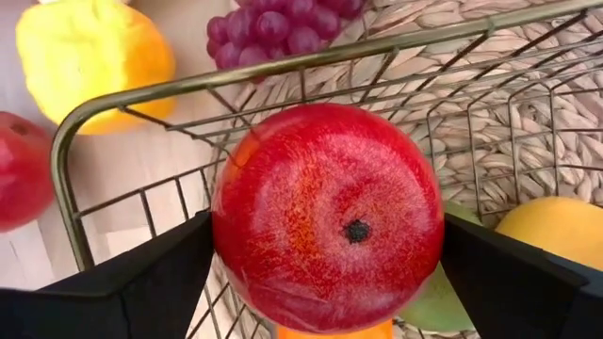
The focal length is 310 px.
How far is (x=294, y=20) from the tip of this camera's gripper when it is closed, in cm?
11.6

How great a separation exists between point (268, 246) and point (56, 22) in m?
0.16

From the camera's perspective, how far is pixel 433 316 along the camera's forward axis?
6.63 inches

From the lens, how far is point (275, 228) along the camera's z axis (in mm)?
80

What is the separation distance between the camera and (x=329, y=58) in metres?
0.09

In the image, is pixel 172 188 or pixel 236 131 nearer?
pixel 236 131

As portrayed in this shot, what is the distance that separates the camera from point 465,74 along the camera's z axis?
0.21 m

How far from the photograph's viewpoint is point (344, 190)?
81 mm

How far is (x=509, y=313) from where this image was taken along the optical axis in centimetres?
7.4

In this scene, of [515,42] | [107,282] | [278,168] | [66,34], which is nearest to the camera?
[107,282]

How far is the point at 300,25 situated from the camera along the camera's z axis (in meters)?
0.17

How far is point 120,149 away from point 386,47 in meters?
0.22

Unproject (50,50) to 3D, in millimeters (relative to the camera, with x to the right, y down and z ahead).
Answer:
(-126, -61, 153)

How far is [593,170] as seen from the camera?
22.2 cm

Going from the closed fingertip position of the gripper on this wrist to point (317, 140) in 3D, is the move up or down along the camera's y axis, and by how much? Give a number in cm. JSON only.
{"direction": "up", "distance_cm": 2.7}

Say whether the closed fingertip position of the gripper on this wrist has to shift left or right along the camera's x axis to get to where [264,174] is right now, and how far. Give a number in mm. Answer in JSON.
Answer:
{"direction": "left", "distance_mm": 20}

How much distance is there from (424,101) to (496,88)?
4.8 centimetres

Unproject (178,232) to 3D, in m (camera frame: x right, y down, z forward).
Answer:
(-0.034, 0.017, 0.087)

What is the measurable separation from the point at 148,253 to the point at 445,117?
0.21 metres

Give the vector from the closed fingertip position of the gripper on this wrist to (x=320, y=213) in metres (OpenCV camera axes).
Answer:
(-0.005, -0.008, -0.029)

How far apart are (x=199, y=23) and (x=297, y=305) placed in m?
0.21

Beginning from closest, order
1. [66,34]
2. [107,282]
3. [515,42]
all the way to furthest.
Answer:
[107,282] → [66,34] → [515,42]

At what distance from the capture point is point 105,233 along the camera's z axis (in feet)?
0.80

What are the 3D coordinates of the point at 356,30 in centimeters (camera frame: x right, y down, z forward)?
(3.9, -9.6, 20.6)

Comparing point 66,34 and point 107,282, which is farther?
point 66,34

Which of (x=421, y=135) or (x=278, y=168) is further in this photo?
(x=421, y=135)

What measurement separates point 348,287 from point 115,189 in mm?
222
